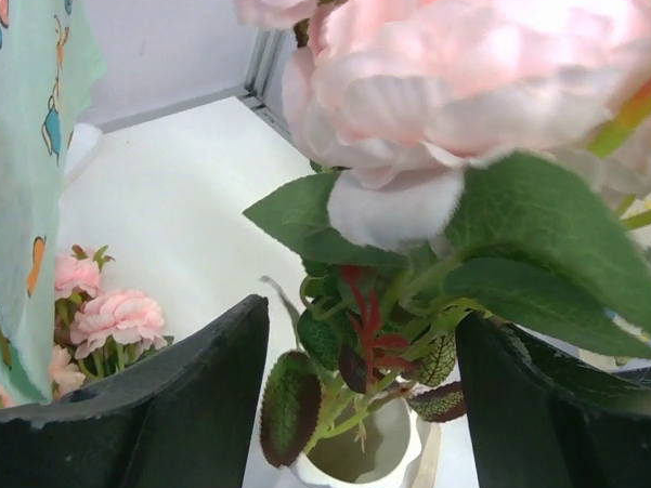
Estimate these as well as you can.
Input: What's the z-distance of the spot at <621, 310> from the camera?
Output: The depth is 78 millimetres.
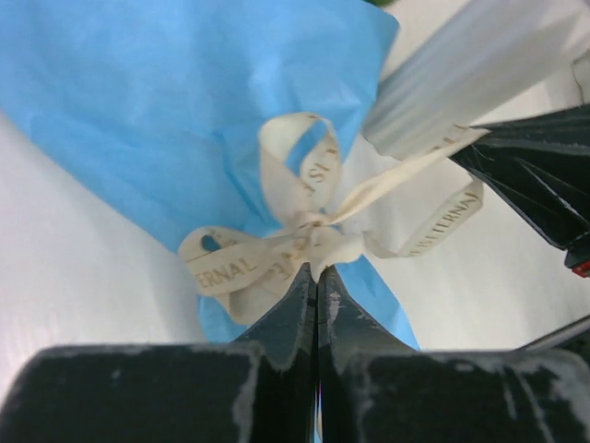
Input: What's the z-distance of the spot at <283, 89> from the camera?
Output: The depth is 282 millimetres.
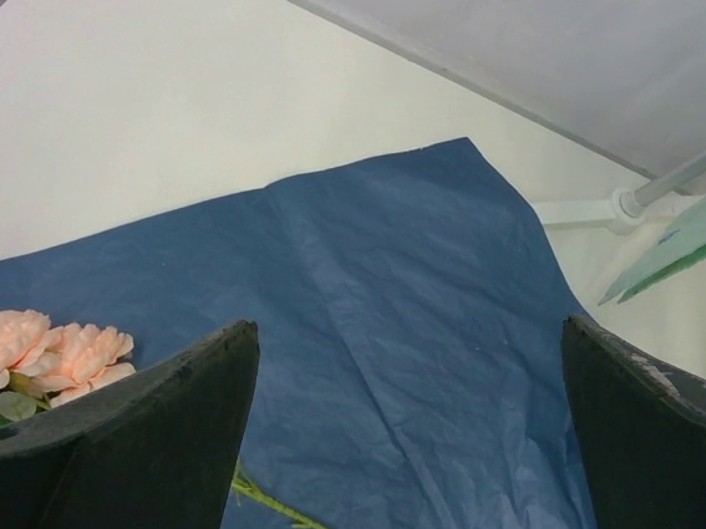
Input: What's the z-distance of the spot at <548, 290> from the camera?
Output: The depth is 573 millimetres.
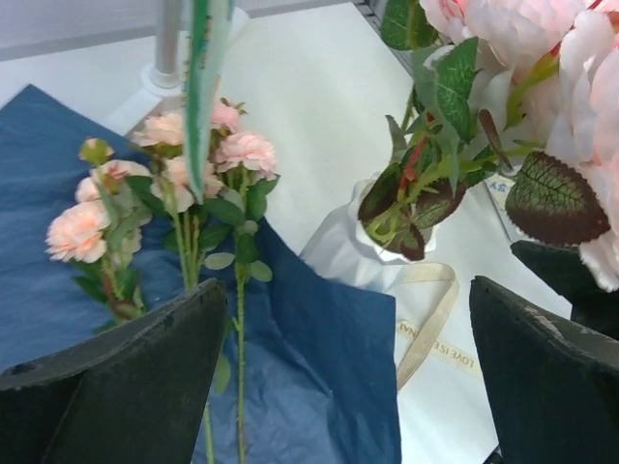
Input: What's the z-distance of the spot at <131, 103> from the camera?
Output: The depth is 524 millimetres.
